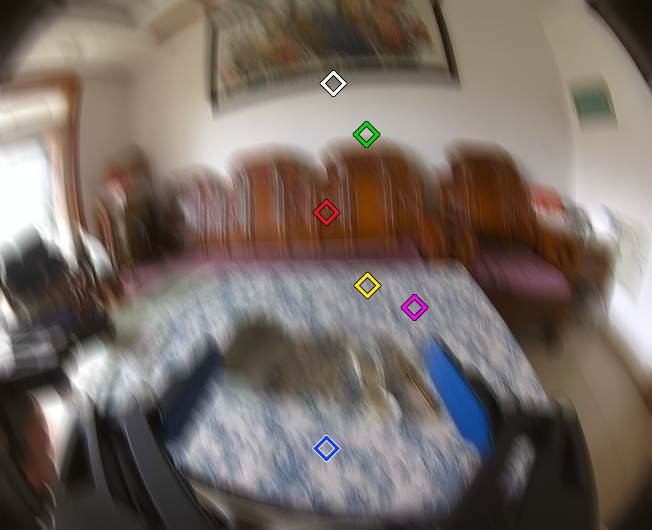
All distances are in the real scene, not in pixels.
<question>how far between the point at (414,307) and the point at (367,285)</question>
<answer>18.8 centimeters</answer>
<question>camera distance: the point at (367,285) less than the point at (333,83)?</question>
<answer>Yes</answer>
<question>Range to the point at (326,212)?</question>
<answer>154.9 centimeters</answer>
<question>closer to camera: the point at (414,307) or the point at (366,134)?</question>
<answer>The point at (414,307)</answer>
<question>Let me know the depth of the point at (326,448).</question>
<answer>31.4 centimeters</answer>
